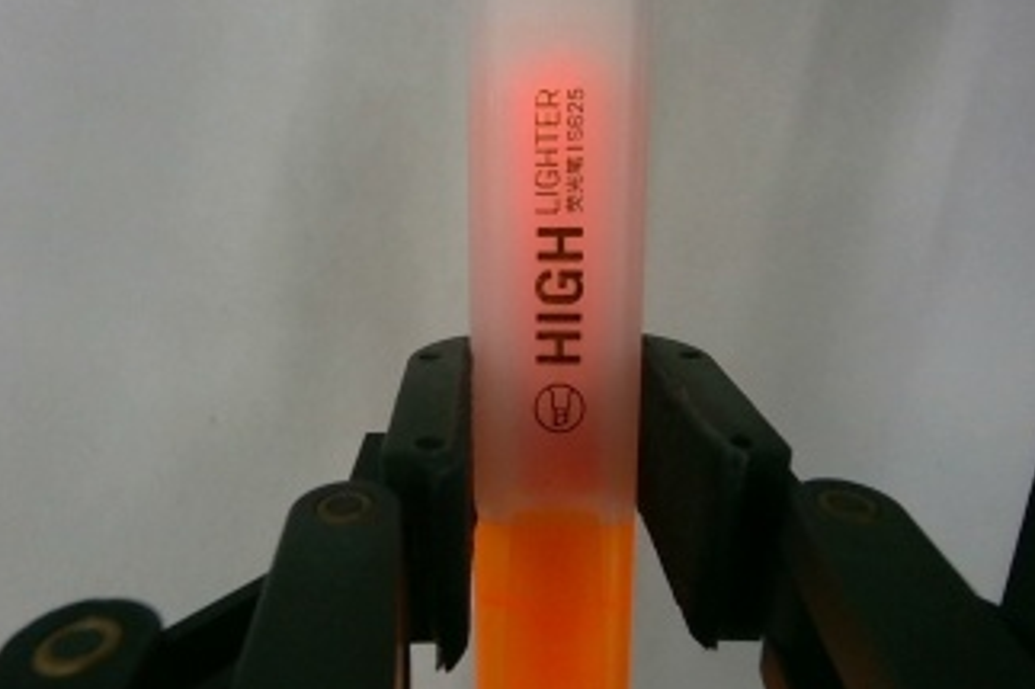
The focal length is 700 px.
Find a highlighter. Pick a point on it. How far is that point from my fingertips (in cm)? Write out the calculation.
Where the fingertips would meet: pixel (555, 392), depth ≈ 11.4 cm
Highlighter: pixel (555, 81), depth ≈ 7.7 cm
Ahead = object depth - fingertip depth = 7.7 - 11.4 = -3.7 cm
Right of the fingertips ≈ -0.3 cm
Down from the fingertips ≈ -3.7 cm
Total distance = √(ahead² + right² + down²) = √((-3.7)² + (-0.3)² + (-3.7)²) = 5.2 cm
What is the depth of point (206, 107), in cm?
15.1
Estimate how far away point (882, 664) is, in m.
0.050
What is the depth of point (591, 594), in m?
0.086
